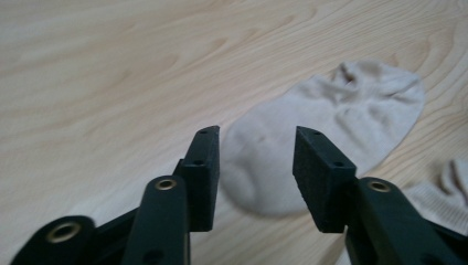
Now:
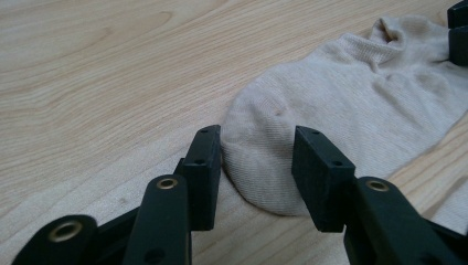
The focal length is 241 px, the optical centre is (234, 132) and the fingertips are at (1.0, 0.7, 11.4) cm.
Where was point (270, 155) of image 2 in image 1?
[254, 175]
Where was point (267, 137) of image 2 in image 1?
[251, 161]
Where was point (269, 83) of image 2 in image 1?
[254, 117]
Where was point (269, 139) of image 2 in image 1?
[252, 162]
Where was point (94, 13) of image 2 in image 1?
[114, 58]
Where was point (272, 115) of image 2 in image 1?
[256, 142]
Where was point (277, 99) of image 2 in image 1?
[260, 130]
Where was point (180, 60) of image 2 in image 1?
[184, 97]
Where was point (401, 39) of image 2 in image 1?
[357, 80]
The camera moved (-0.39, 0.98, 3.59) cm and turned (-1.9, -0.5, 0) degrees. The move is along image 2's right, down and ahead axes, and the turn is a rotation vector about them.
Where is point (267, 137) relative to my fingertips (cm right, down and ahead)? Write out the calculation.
Match in image 1: (251, 161)
Lens distortion: small
Without the rotation = (251, 161) rotated by (1.9, 0.5, 0) degrees = (253, 153)
Disparity in y = 153 - 137 = 16 px
Pixels from centre = 153 - 132 = 21 px
Depth = (focal length · move down - pixels from centre · move ahead) / disparity = (241 · 0.98 - 21 · 3.59) / 16 = (236.18 - 75.39) / 16 = 160.79 / 16 = 10.0 cm
Right of the camera = (x - centre x) · depth / focal length = (267 - 234) · 10.0 / 241 = 1.4 cm
Down from the camera = (y - centre y) · depth / focal length = (137 - 132) · 10.0 / 241 = 0.2 cm
Offset = (right, down, depth) - fingertips = (1.4, 0.2, 10.0) - (1.0, 0.7, 11.4) = (0.4, -0.5, -1.4) cm
Between the fingers? yes
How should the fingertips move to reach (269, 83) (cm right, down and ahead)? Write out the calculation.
Match in image 1: (254, 117)
Lens distortion: small
Without the rotation = (254, 117) rotated by (1.9, 0.5, 0) degrees = (256, 109)
Disparity in y = 109 - 83 = 26 px
Pixels from centre = 109 - 132 = -23 px
Depth = (focal length · move down - pixels from centre · move ahead) / disparity = (241 · 0.98 - (-23) · 3.59) / 26 = (236.18 - (-82.57)) / 26 = 318.75 / 26 = 12.3 cm
Right of the camera = (x - centre x) · depth / focal length = (269 - 234) · 12.3 / 241 = 1.8 cm
Down from the camera = (y - centre y) · depth / focal length = (83 - 132) · 12.3 / 241 = -2.5 cm
Offset = (right, down, depth) - fingertips = (1.8, -2.5, 12.3) - (1.0, 0.7, 11.4) = (0.8, -3.2, 0.9) cm
Between the fingers? no
